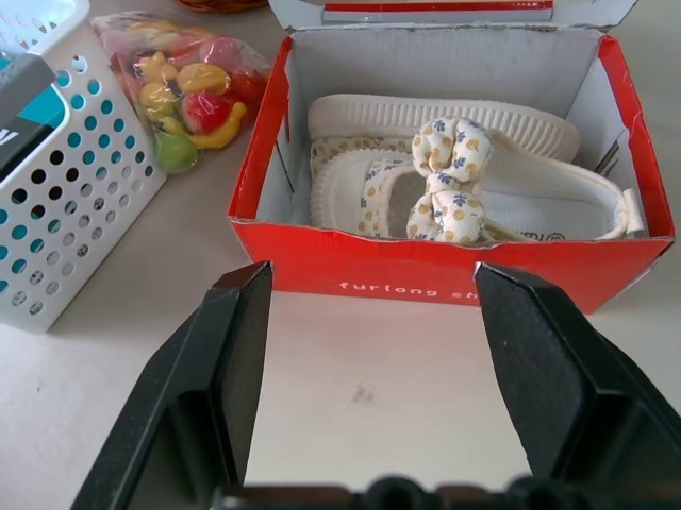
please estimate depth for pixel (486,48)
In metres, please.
approximately 0.256 metres
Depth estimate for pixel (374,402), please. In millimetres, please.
approximately 229 millimetres
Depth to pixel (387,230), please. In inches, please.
approximately 9.4 inches
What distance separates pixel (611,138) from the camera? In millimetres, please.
approximately 232 millimetres
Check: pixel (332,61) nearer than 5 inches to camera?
nope
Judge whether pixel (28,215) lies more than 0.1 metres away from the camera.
yep
